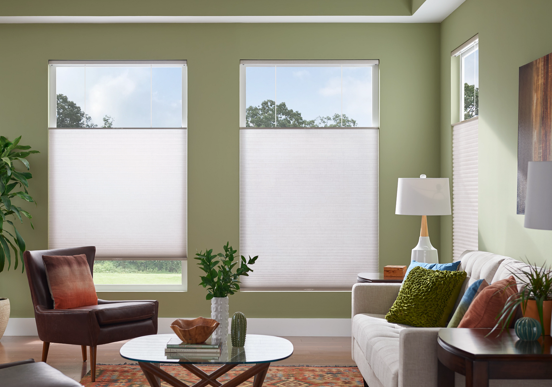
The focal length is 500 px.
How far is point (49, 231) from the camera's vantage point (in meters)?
5.19

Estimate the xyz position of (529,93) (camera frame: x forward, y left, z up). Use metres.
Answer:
(3.27, -1.67, 0.66)

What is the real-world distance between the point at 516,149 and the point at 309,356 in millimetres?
2420

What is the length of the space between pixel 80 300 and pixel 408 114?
3.64 m

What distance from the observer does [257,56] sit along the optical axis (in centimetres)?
519

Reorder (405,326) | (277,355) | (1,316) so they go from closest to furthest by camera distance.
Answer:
(277,355) → (405,326) → (1,316)

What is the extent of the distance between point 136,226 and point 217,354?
2783 millimetres

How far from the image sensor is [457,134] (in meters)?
4.76

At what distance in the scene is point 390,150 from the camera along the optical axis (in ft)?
17.0

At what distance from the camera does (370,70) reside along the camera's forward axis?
17.4 feet

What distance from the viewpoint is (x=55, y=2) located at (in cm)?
495

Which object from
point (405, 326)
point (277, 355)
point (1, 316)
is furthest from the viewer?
point (1, 316)

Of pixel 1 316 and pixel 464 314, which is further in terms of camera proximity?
pixel 1 316

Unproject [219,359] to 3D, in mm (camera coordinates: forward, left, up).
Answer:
(2635, 301, -885)

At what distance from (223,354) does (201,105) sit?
3077 mm

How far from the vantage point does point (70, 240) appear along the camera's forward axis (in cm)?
520

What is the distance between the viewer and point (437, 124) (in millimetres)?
5223

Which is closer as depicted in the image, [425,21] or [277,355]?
[277,355]

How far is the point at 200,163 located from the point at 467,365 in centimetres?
367

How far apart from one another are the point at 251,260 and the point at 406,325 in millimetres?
1217

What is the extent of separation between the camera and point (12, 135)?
522 centimetres

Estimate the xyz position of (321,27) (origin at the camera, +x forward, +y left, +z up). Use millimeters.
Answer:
(5186, -479, 1737)

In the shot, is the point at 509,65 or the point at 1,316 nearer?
the point at 509,65
